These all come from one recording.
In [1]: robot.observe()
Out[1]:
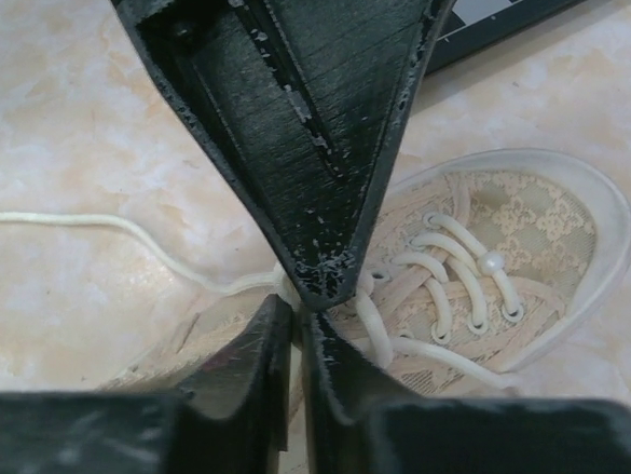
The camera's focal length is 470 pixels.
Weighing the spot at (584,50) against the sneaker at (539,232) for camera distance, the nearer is the sneaker at (539,232).
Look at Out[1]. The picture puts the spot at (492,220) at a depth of 203 millimeters.
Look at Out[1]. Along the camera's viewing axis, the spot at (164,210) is 250 millimeters out.
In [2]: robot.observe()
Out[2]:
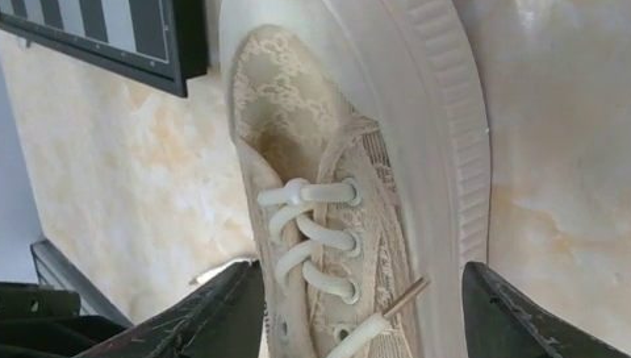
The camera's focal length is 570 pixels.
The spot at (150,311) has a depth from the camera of 504 millimeters.
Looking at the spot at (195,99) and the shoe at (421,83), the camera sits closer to the shoe at (421,83).
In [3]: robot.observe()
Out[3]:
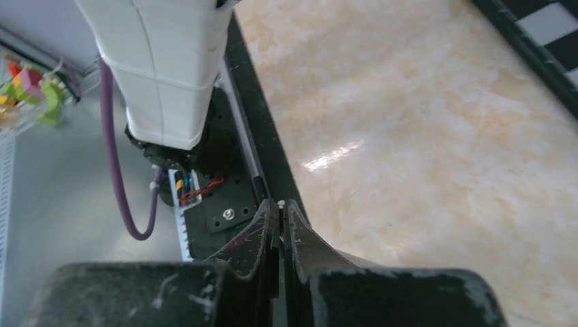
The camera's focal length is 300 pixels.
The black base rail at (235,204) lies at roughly 356 millimeters from the camera.
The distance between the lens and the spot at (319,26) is 403 millimeters.
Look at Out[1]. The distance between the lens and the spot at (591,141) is 272 millimeters.
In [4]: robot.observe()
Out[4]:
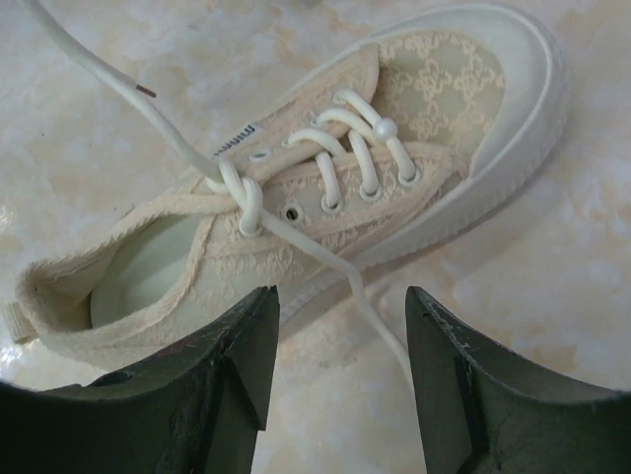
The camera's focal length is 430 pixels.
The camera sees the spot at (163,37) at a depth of 283 millimeters.
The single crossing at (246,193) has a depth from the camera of 149 millimeters.
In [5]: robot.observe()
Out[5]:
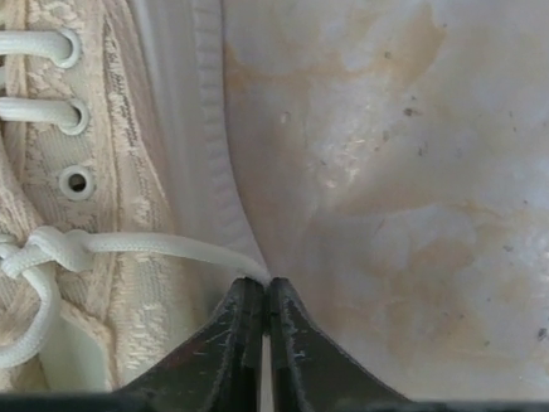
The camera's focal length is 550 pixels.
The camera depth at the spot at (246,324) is 106 millimeters.
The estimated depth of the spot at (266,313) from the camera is 122 millimeters.
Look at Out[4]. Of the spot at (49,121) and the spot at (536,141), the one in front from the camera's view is the spot at (536,141).
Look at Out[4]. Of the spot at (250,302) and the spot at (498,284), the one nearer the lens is the spot at (250,302).
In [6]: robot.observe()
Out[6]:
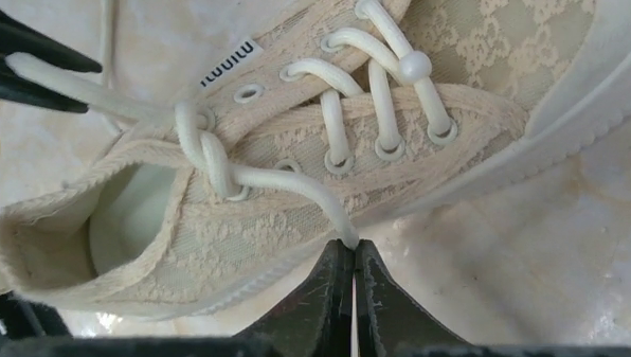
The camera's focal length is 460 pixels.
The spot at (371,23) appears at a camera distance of 137 millimeters.
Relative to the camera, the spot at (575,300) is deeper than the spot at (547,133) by 33 millimeters.
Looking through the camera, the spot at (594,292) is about 155 millimeters away.
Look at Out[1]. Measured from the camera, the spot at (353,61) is 96 millimeters away.
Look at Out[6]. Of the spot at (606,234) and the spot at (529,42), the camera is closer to the spot at (529,42).
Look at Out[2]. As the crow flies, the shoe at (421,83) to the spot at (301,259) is 71 millimeters.
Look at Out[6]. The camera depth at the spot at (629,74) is 119 millimeters.
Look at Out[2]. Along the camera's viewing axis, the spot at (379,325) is 174 millimeters out.
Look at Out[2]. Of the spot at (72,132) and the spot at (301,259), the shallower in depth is the spot at (301,259).
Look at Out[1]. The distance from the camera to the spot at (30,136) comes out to 270 millimeters.
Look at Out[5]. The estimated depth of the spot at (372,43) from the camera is 152 millimeters.
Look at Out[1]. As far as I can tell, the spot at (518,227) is 200 millimeters from the camera.
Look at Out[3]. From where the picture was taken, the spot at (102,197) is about 449 millimeters away.
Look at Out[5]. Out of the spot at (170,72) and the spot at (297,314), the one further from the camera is the spot at (170,72).
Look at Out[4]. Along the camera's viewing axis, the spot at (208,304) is 161 millimeters out.
